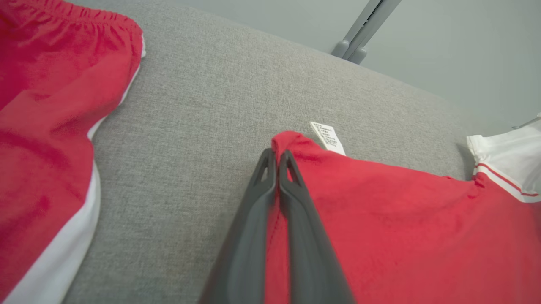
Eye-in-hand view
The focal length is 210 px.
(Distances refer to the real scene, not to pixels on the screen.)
(1) Straight-line distance, the spot at x=41, y=146 to the spot at x=102, y=269? Tell me briefly.
Solution: Somewhere around 6.3 cm.
(2) Which one is more distant from the lens: the spot at x=494, y=213 or the spot at x=102, y=269? Tell me briefly.
Solution: the spot at x=494, y=213
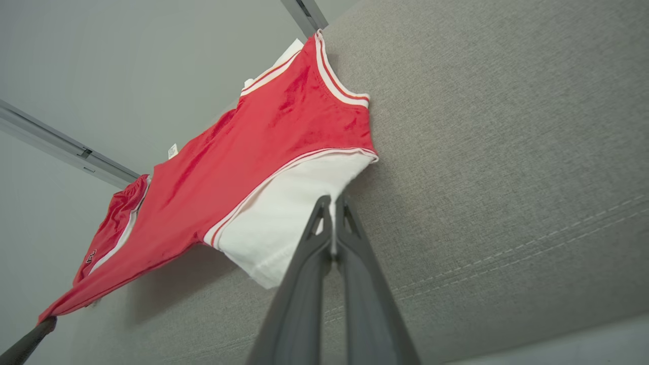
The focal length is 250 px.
(3) Straight-line distance, the spot at x=115, y=32 to the spot at x=547, y=196? Tell me briefly.
Solution: Somewhere around 106.7 cm.
(4) Which one is more distant from the lens: the spot at x=416, y=283 or the spot at x=98, y=86? Tell me briefly.
Solution: the spot at x=98, y=86
